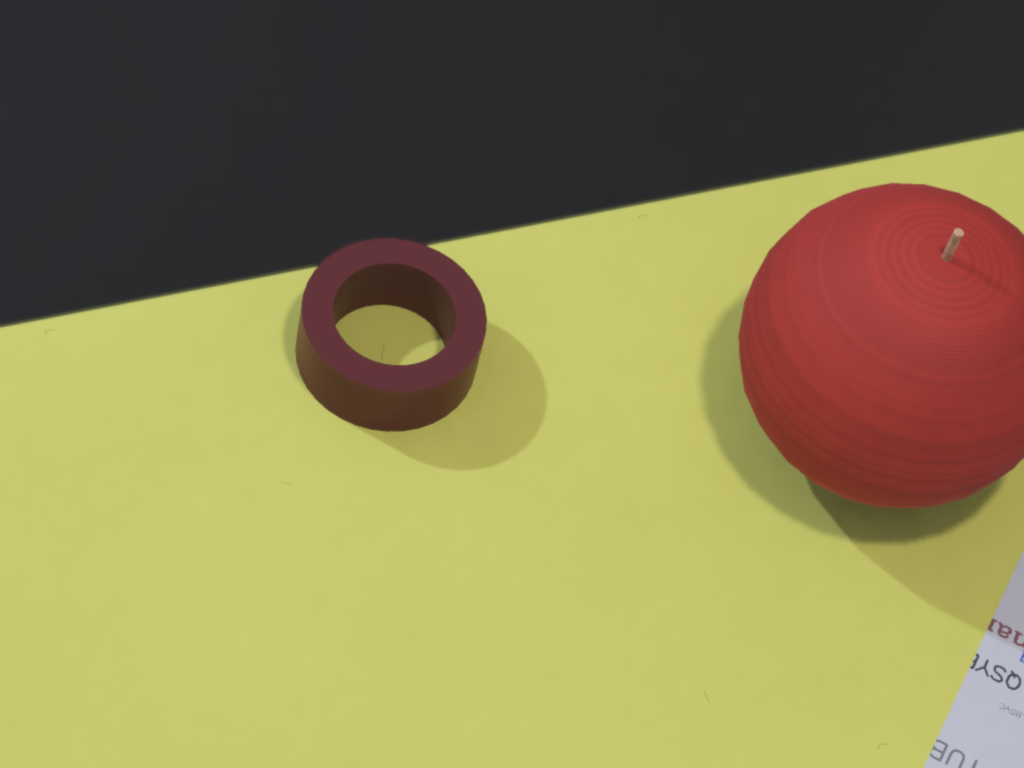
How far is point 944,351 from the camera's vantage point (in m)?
0.608

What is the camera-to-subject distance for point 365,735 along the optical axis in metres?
0.608

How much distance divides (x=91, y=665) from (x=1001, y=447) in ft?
0.746

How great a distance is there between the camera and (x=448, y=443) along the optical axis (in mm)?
657

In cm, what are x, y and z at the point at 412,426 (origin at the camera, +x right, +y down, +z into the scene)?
(-2.6, 1.1, 65.6)

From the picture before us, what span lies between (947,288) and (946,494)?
54mm

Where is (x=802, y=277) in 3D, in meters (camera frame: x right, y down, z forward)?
(0.071, -0.026, 0.624)

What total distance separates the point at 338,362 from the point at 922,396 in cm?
14.7

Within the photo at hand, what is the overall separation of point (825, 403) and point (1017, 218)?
0.141 m

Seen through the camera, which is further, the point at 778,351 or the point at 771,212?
the point at 771,212

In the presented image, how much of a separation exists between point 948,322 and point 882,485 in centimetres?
4.6

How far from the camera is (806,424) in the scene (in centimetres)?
62.4

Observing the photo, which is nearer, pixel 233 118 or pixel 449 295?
pixel 449 295

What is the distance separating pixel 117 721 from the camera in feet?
1.968

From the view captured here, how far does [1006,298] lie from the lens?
61.6cm

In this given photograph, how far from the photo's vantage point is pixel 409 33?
6.093 feet

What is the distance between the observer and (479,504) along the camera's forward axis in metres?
0.648

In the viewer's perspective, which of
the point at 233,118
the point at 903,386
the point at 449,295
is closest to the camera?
the point at 903,386

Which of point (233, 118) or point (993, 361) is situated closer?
point (993, 361)

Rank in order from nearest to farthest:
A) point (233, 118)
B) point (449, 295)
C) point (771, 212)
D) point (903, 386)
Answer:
point (903, 386), point (449, 295), point (771, 212), point (233, 118)

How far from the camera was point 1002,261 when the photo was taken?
0.621 metres

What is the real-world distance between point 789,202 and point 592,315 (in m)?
0.073

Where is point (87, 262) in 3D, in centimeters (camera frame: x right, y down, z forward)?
(-28.5, -8.2, 170.2)
